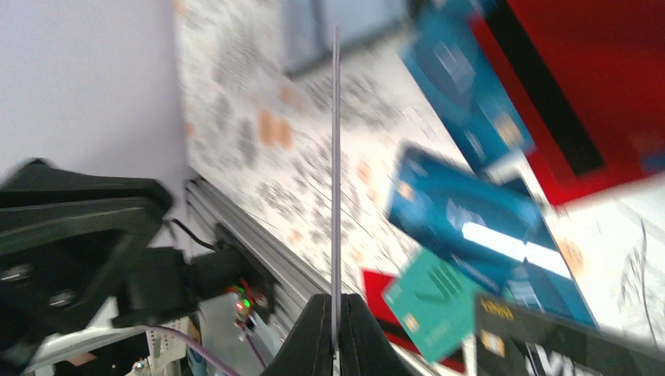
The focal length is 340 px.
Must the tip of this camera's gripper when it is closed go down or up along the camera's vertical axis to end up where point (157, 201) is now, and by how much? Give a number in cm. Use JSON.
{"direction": "up", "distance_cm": 2.9}

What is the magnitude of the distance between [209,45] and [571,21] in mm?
446

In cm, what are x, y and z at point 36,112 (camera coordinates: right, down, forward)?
(-47.4, -12.5, 53.1)

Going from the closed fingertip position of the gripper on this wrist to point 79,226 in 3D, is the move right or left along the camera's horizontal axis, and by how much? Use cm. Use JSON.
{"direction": "left", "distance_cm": 10.5}

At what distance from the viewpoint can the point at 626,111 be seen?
117 millimetres

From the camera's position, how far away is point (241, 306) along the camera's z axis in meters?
0.466

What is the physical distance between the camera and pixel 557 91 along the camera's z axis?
0.435 feet

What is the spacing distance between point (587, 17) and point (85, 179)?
0.213 metres

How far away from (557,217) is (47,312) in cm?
22.8

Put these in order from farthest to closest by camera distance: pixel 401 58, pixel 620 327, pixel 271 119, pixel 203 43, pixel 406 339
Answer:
1. pixel 203 43
2. pixel 271 119
3. pixel 406 339
4. pixel 401 58
5. pixel 620 327

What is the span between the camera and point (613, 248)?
12.9 cm

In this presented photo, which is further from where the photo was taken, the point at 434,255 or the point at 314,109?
the point at 314,109

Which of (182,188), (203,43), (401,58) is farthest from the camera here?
(182,188)

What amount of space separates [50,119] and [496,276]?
0.680 meters

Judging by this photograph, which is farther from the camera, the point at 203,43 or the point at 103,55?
the point at 103,55

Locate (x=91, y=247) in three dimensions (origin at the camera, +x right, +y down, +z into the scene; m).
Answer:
(-0.116, 0.027, 0.159)

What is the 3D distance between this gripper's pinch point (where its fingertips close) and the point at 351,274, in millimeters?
183

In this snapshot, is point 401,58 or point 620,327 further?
point 401,58

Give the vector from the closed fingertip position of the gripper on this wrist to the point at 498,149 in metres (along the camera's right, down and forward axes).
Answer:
(0.075, -0.054, 0.062)

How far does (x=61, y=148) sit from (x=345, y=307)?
26.61 inches

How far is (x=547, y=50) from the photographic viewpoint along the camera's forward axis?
5.24 inches

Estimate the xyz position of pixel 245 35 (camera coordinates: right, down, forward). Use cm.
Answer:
(-9.7, -17.0, 36.7)

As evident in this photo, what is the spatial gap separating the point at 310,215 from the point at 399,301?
4.66 inches

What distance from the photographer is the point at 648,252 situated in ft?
0.396

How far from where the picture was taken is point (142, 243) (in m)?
0.145

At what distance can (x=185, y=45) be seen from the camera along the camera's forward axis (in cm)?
55.9

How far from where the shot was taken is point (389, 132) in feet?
0.709
